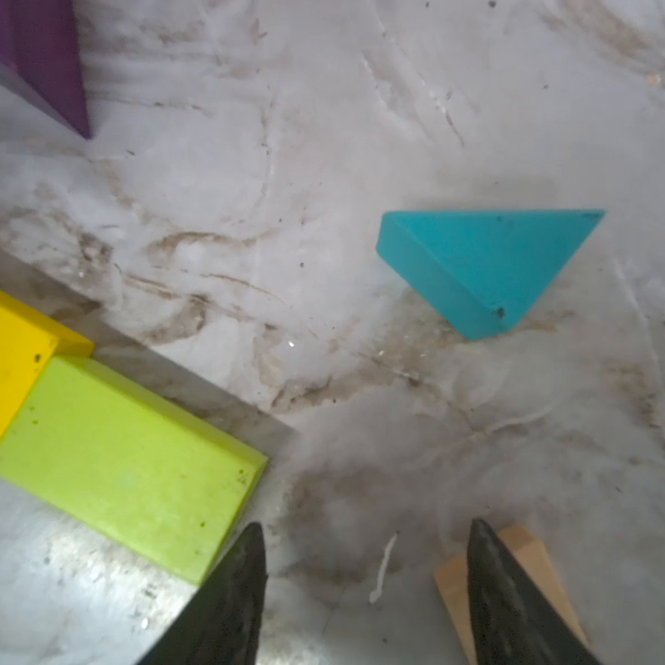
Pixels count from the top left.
How far does the teal wedge at pixel (x=484, y=265) sit to either side of the jaws? Use inches.
Should be 1.1 inches right.
With 2 inches more along my pointing direction, would I still be short of the teal wedge at pixel (x=484, y=265)?
no
